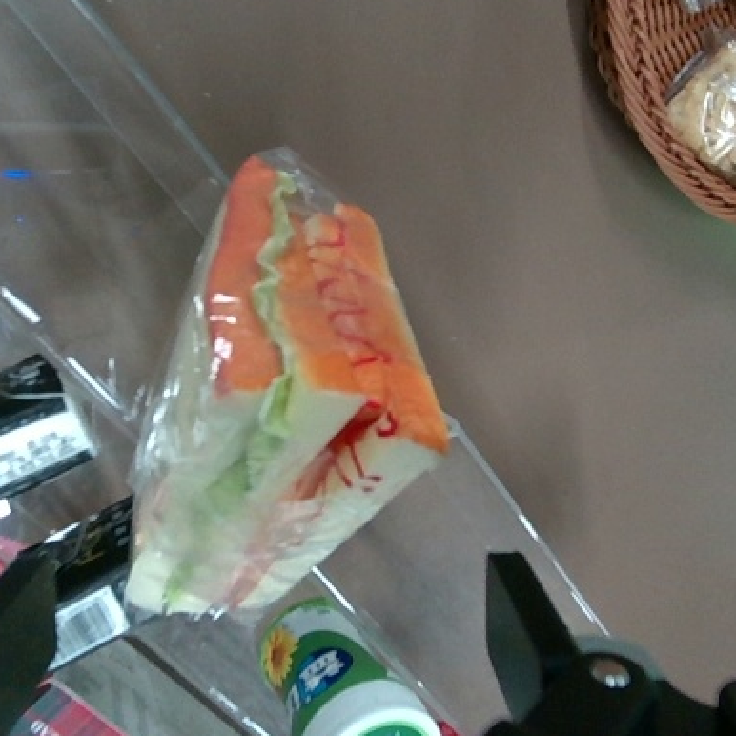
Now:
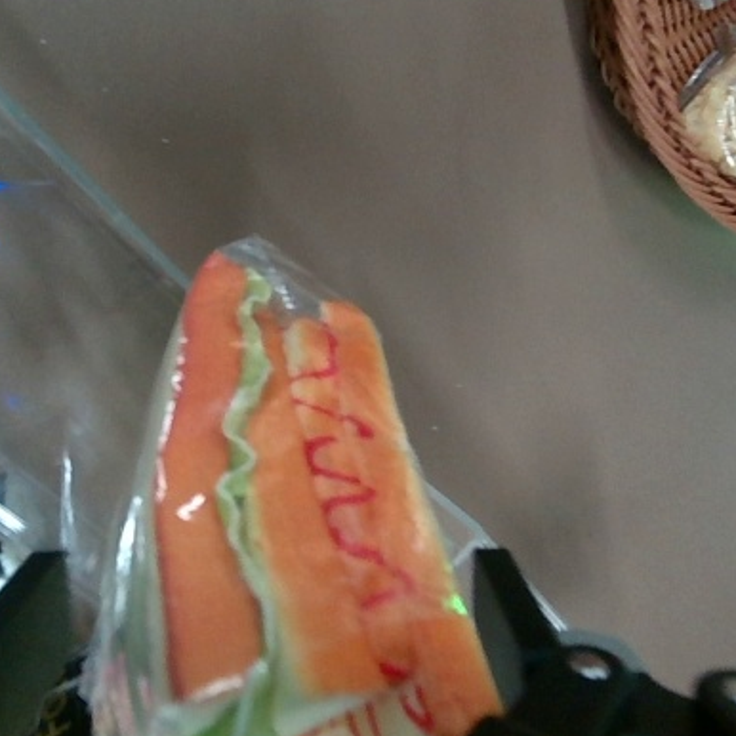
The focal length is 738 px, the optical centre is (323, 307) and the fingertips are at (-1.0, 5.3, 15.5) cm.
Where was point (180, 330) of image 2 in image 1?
[225, 204]
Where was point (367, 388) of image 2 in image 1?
[370, 250]
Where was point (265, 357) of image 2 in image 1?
[290, 226]
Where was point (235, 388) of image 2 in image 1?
[266, 238]
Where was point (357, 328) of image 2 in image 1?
[362, 220]
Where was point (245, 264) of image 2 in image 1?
[276, 165]
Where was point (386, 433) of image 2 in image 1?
[378, 280]
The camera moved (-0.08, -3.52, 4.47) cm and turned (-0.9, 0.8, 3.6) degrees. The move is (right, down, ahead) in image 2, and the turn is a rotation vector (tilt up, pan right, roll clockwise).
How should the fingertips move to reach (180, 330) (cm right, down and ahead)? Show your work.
Match in image 1: (225, 204)
Lens distortion: small
Without the rotation = (225, 204) rotated by (0.9, -0.8, -3.6) degrees = (208, 199)
Disparity in y = 199 − 330 = -131 px
Pixels from centre = 199 − 307 = -108 px
Depth = (focal length × move down − pixels from centre × move ahead) / disparity = (738 × (-3.52) − (-108) × 4.47) / (-131) = (-2597.76 − (-482.76)) / (-131) = -2115 / (-131) = 16.1 cm
Right of the camera = (x − centre x) × depth / focal length = (180 − 323) × 16.1 / 738 = -3.1 cm
Down from the camera = (y − centre y) × depth / focal length = (330 − 307) × 16.1 / 738 = 0.5 cm
Offset = (right, down, depth) − fingertips = (-3.1, 0.5, 16.1) − (-1.0, 5.3, 15.5) = (-2.1, -4.8, 0.6) cm
Would closing now pinch that exact spot? no
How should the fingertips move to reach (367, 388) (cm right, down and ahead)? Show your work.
Match in image 1: (370, 250)
Lens distortion: small
Without the rotation = (370, 250) rotated by (0.9, -0.8, -3.6) degrees = (356, 236)
Disparity in y = 236 − 388 = -152 px
Pixels from centre = 236 − 307 = -71 px
Depth = (focal length × move down − pixels from centre × move ahead) / disparity = (738 × (-3.52) − (-71) × 4.47) / (-152) = (-2597.76 − (-317.37)) / (-152) = -2280.39 / (-152) = 15.0 cm
Right of the camera = (x − centre x) × depth / focal length = (367 − 323) × 15.0 / 738 = 0.9 cm
Down from the camera = (y − centre y) × depth / focal length = (388 − 307) × 15.0 / 738 = 1.6 cm
Offset = (right, down, depth) − fingertips = (0.9, 1.6, 15.0) − (-1.0, 5.3, 15.5) = (1.9, -3.7, -0.5) cm
Would closing now pinch that exact spot? no
